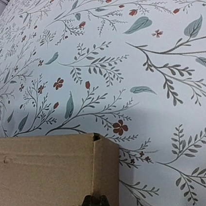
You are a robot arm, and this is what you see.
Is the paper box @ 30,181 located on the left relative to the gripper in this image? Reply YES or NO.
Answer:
YES
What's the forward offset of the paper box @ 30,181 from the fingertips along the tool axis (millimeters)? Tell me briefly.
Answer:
Looking down the gripper's axis, the fingertips are behind the paper box @ 30,181 by 19 mm.
